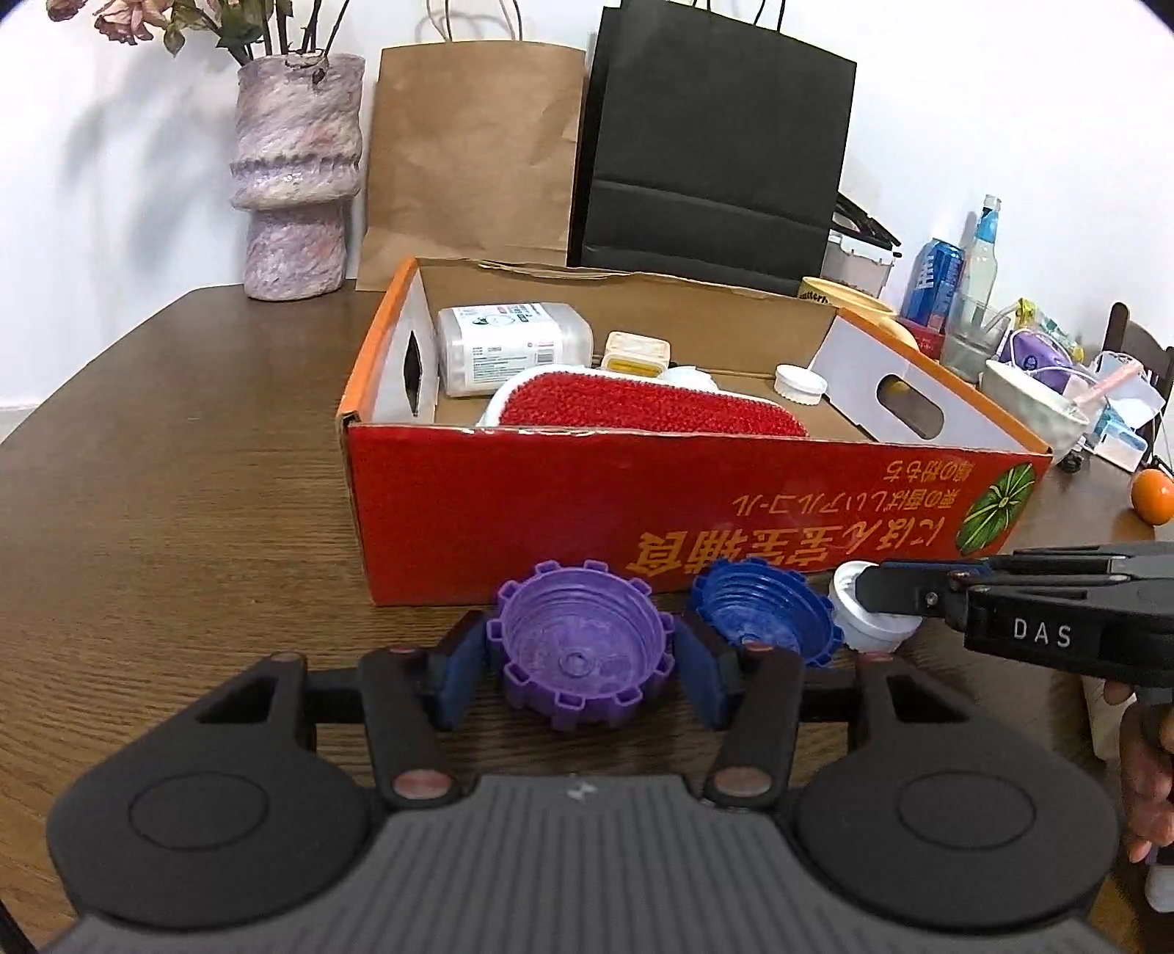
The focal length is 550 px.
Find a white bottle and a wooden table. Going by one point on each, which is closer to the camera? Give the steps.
White bottle: at (510, 344), depth ≈ 29.1 cm
Wooden table: at (183, 513), depth ≈ 19.5 cm
Comparison: 19.5 < 29.1
Closer: wooden table
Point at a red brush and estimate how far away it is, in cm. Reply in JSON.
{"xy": [646, 407], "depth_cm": 18.3}
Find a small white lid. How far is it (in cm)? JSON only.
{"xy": [800, 382], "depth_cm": 37.7}
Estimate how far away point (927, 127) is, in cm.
51.3
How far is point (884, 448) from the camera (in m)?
0.174
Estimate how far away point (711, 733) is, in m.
0.151
